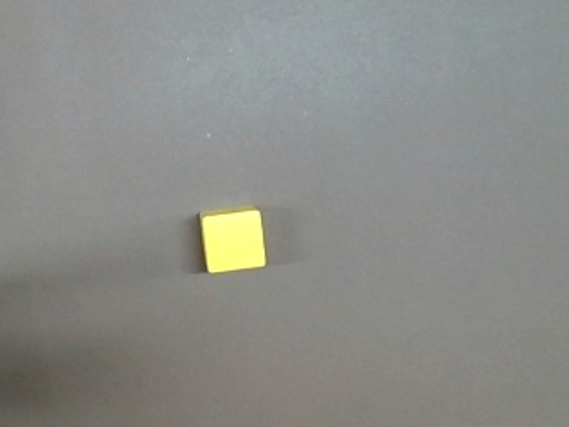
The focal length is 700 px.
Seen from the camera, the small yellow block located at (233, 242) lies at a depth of 0.613 m.
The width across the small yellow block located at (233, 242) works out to 0.050 m.
